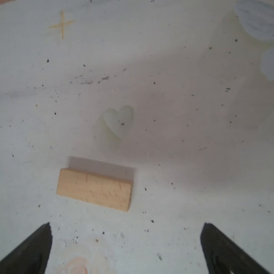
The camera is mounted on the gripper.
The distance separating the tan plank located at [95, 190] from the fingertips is 6.2 cm.
